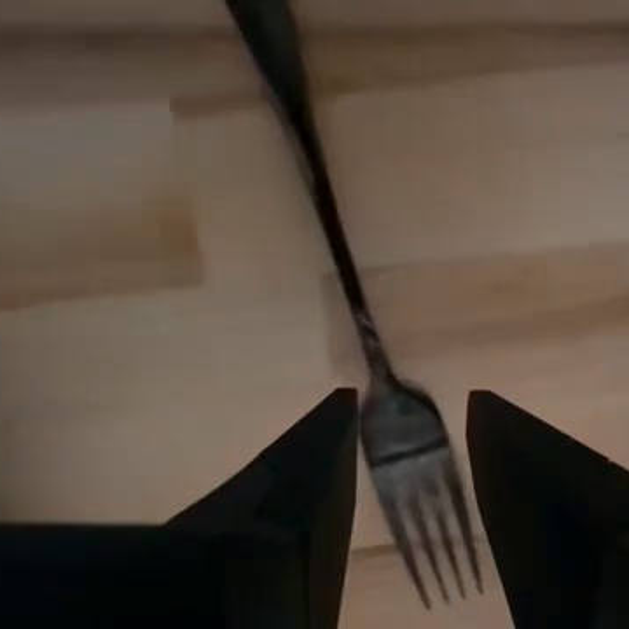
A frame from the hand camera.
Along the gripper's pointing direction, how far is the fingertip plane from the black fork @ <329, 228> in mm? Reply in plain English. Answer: Roughly 51 millimetres ahead of the tips.
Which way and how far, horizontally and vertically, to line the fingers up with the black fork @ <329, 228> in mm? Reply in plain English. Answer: Move 21 millimetres left and 27 millimetres up to align with the black fork @ <329, 228>.
